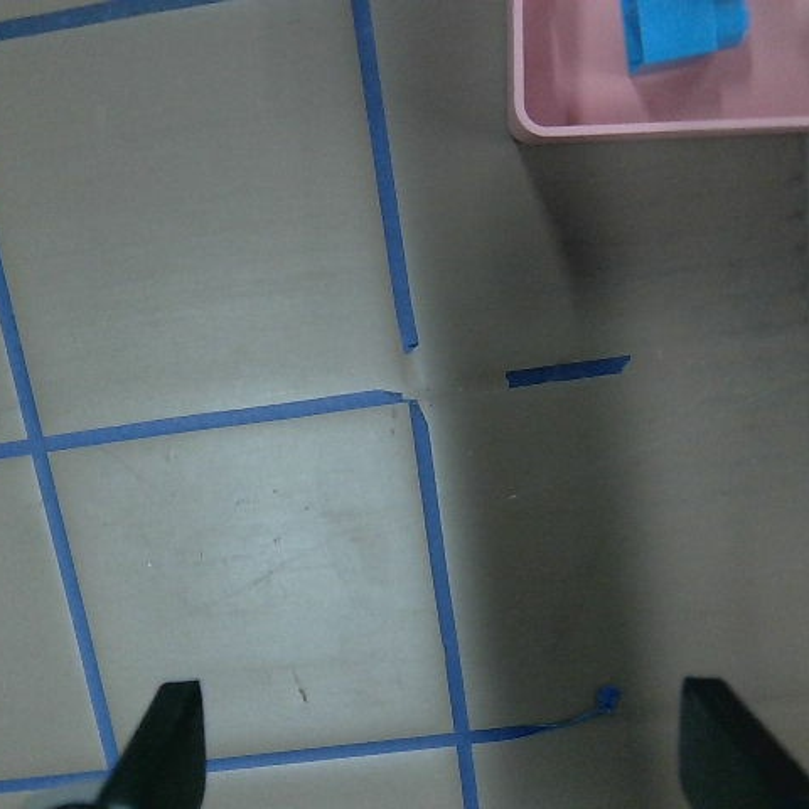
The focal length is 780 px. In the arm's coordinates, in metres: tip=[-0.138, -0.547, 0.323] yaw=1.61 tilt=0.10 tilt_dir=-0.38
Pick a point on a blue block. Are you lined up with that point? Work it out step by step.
Blue block: pixel (668, 32)
Going straight down, the gripper lands at: (428, 394)
Error right in the image: about 0.123 m
Error up in the image: about 0.197 m
Image right, in the arm's axes = (cos(yaw), sin(yaw)) = (cos(1.61), sin(1.61)) = (-0.039, 0.999)
Image up, in the arm's axes = (-sin(yaw), cos(yaw)) = (-0.999, -0.039)
Move = error right * image right + error up * image up = 0.123 * (-0.039, 0.999) + 0.197 * (-0.999, -0.039) = (-0.202, 0.115) m
New position = tip + move = (-0.138, -0.547) + (-0.202, 0.115) = (-0.340, -0.432) m
Distance to move = sqrt((-0.202)^2 + 0.115^2) = 0.232 m
Lined up (within 0.02 m)? 0.232 >= 0.02, so no
